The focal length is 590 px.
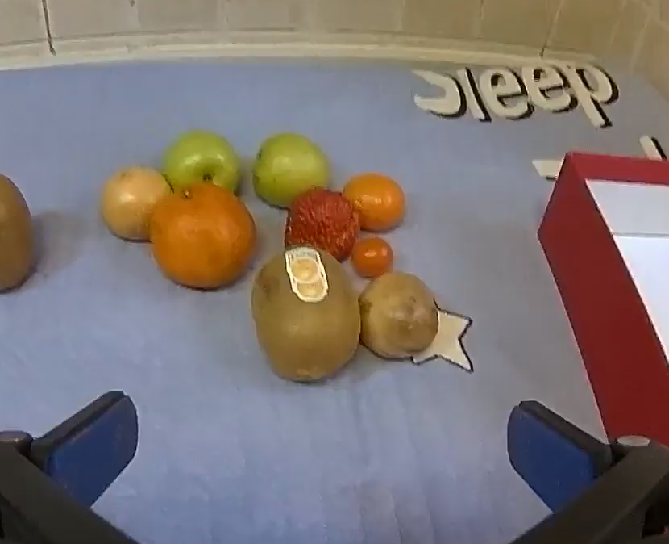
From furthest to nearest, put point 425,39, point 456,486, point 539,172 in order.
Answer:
1. point 425,39
2. point 539,172
3. point 456,486

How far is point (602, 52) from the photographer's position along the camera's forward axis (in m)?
0.53

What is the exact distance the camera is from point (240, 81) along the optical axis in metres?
0.46

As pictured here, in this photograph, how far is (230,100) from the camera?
444 mm

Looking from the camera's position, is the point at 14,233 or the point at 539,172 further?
the point at 539,172

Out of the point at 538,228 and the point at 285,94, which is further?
the point at 285,94

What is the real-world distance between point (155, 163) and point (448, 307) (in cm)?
21.4

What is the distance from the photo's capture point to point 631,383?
0.28 meters

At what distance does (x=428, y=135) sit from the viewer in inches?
17.60

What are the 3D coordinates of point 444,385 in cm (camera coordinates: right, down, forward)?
(5.7, 5.9, 30.8)

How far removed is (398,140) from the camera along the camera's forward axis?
17.26 inches

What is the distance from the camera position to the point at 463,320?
1.110 feet

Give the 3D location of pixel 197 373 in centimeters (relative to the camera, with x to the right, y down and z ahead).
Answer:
(-6.7, 5.0, 29.2)

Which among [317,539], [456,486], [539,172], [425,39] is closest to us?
[317,539]

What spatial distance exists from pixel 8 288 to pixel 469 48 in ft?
1.39

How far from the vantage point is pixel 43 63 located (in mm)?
450

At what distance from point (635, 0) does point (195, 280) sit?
0.46 meters

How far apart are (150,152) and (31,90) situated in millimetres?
137

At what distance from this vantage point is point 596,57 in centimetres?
53.2

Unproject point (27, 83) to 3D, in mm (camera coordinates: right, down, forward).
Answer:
(-251, -154, 432)

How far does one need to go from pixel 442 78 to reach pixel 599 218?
8.70 inches

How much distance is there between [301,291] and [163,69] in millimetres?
276

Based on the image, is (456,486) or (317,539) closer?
(317,539)
